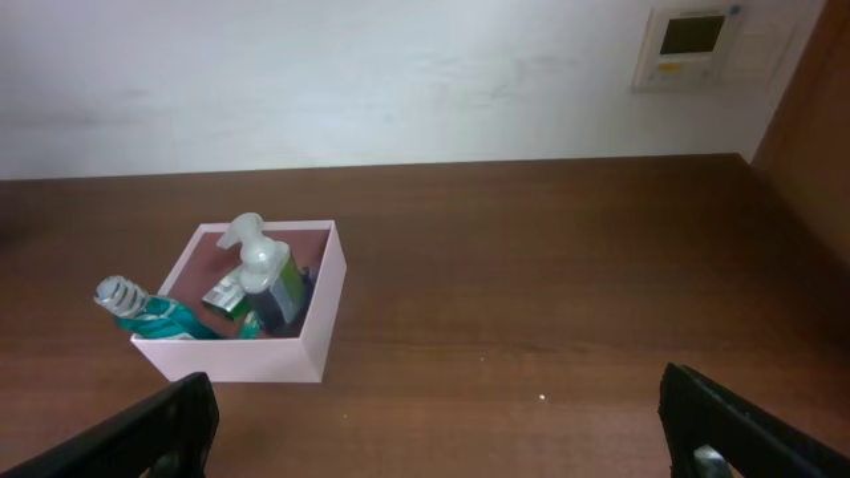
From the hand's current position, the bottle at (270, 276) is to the left.
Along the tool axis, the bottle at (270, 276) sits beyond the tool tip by 36 centimetres.
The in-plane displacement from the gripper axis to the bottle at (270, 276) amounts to 18 centimetres left and 18 centimetres down.
